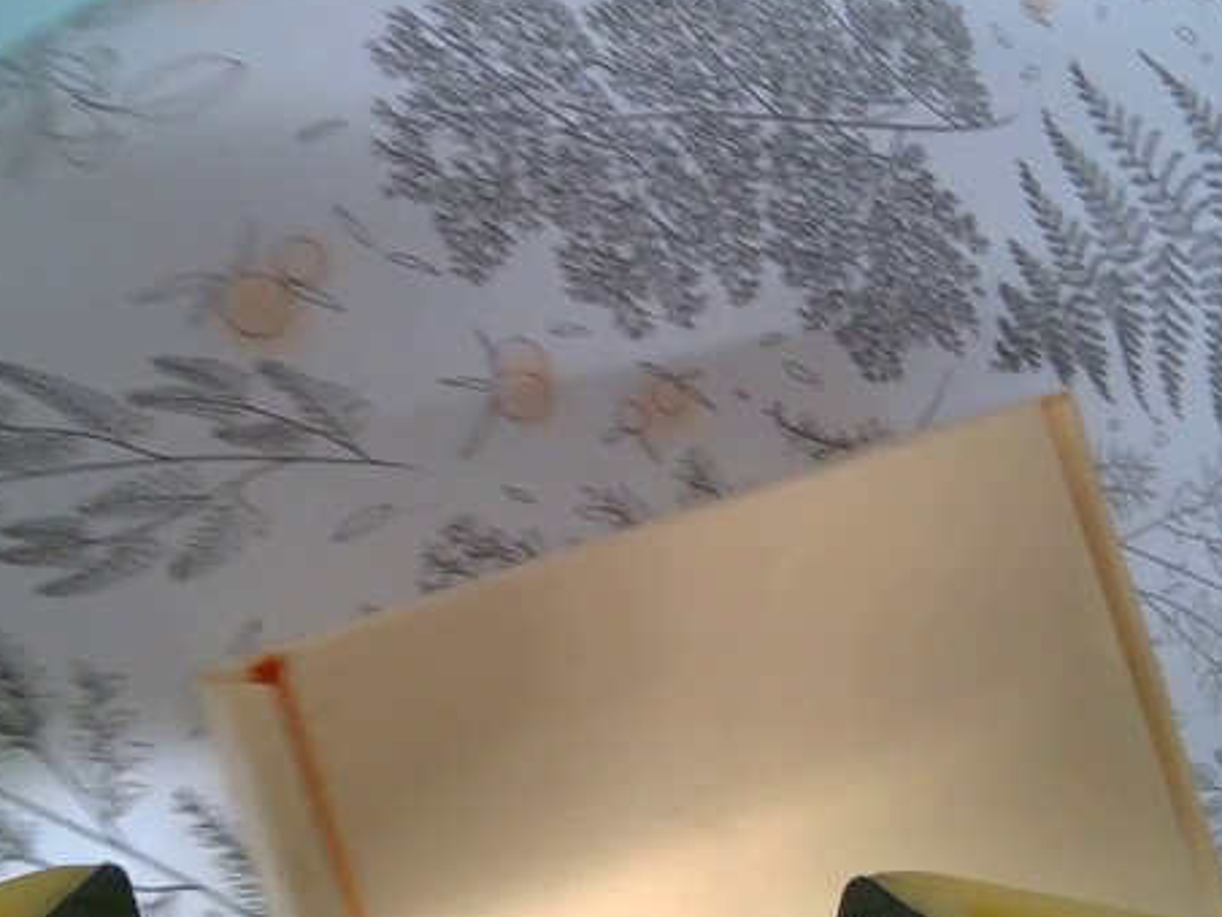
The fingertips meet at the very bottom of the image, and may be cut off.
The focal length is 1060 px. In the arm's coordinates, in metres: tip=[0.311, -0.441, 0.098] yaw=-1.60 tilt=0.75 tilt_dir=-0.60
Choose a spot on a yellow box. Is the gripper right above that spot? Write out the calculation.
Yellow box: pixel (717, 739)
Going straight down, the gripper lands at: (397, 861)
Gap right in the image ≈ 0.046 m
Gap up in the image ≈ 0.012 m
Image right, in the arm's axes = (cos(yaw), sin(yaw)) = (cos(-1.60), sin(-1.60)) = (-0.029, -1.000)
Image up, in the arm's axes = (-sin(yaw), cos(yaw)) = (1.000, -0.029)
Move = gap right · image right + gap up · image up = 0.046 · (-0.029, -1.000) + 0.012 · (1.000, -0.029) = (0.011, -0.046) m
New position = tip + move = (0.311, -0.441) + (0.011, -0.046) = (0.322, -0.487) m
Distance to move = √(0.011² + (-0.046)²) = 0.047 m
Lined up (within 0.02 m)? 0.047 ≥ 0.02, so no
